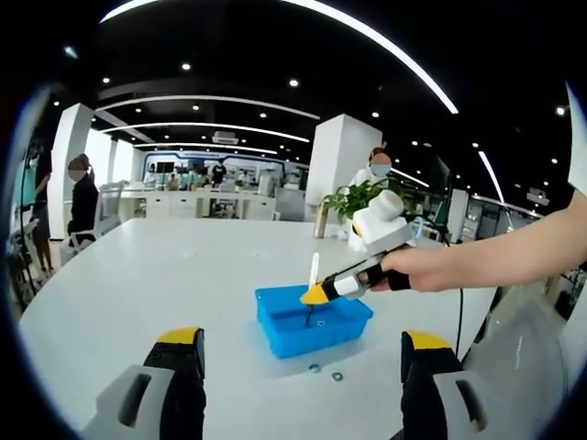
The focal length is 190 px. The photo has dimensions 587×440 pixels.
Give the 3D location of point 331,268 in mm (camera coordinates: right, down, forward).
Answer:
(85, 92, 599)

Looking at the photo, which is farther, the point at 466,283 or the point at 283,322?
the point at 283,322

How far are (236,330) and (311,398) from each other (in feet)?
0.529

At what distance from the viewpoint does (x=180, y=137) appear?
4043 millimetres

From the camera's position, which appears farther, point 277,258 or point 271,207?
point 271,207

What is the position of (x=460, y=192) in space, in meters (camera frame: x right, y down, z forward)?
(4.661, -1.373, 4.251)

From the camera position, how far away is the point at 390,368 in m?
0.223

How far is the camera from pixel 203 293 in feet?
1.145

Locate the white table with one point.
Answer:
(138, 294)

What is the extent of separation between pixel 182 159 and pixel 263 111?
8.580 feet

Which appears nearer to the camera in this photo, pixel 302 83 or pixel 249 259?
pixel 249 259

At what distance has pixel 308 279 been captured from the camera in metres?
0.502

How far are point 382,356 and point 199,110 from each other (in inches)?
178.76

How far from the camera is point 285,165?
475.5 cm

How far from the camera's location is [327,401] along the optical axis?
0.170m

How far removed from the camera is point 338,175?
9.858 feet

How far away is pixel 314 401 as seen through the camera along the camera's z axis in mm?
171

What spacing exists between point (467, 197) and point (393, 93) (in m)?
4.221
